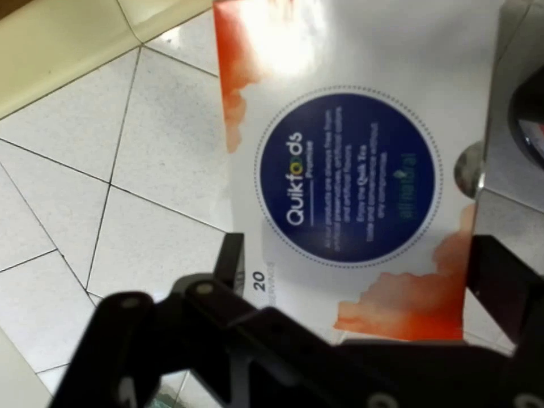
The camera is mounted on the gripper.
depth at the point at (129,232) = 0.339 m.
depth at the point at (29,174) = 0.333 m.
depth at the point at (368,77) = 0.142 m.
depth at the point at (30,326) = 0.394 m.
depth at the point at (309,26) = 0.141 m.
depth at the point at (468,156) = 0.142 m.
